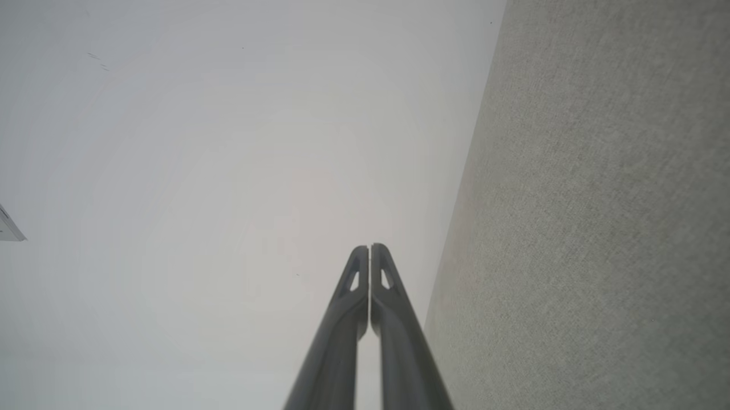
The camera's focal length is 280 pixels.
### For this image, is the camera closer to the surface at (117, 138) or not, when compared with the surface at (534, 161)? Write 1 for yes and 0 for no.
0

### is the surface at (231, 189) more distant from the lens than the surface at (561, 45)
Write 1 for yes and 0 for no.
1

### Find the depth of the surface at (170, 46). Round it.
about 45 cm

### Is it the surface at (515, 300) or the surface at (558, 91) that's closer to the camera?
the surface at (558, 91)

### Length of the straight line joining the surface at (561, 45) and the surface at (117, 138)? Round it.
about 66 cm

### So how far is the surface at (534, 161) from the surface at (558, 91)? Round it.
about 5 cm

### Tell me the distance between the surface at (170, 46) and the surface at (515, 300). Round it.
about 59 cm

